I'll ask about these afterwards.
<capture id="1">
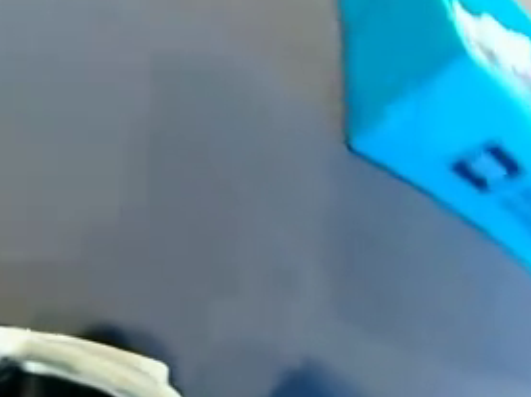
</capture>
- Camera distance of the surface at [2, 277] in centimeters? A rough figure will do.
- 19 centimeters
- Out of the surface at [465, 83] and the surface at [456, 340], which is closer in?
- The surface at [465, 83]
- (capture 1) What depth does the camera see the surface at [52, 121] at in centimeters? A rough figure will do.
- 23 centimeters
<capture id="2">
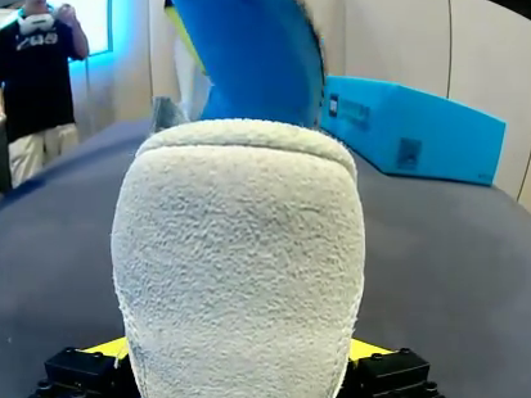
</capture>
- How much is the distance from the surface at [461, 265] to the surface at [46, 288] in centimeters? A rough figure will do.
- 36 centimeters
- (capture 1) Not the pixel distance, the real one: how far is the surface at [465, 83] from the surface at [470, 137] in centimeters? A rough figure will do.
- 6 centimeters
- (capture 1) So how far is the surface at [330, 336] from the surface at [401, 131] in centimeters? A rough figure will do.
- 16 centimeters
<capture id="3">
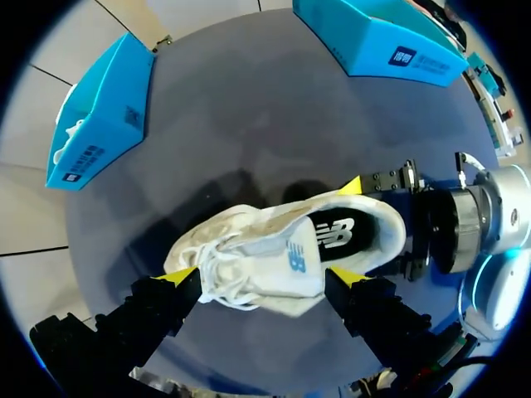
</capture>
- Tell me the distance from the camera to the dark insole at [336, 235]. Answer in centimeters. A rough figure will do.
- 19 centimeters
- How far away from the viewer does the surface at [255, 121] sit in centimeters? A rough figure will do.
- 25 centimeters
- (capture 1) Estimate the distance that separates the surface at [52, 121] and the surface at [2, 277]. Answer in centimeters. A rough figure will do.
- 11 centimeters
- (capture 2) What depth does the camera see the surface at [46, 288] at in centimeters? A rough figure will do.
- 15 centimeters
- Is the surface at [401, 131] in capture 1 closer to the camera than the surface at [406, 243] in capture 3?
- No
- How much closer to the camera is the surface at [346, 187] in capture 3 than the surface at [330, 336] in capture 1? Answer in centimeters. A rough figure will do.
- 8 centimeters
